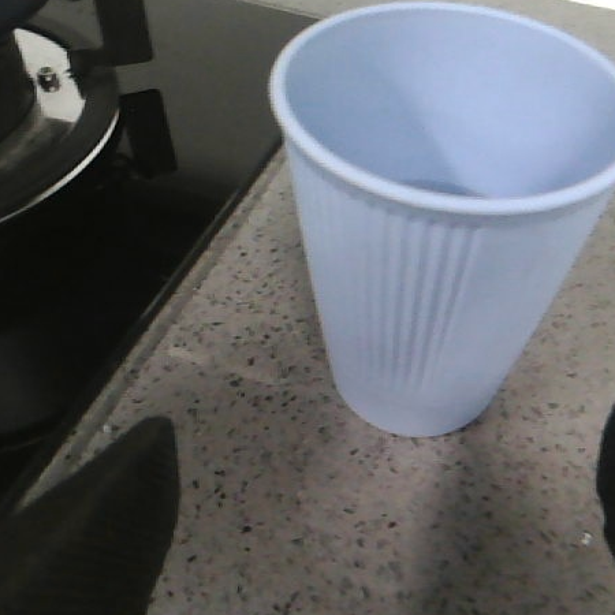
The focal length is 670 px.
(1) What's the actual width across the pale blue ribbed cup located at 457,224? Report lengths in mm. Answer in JSON.
Solution: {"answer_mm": 78}
(2) How far back from the lens is the pale blue ribbed cup located at 457,224? Report lengths in mm. Answer in JSON.
Solution: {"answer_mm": 128}
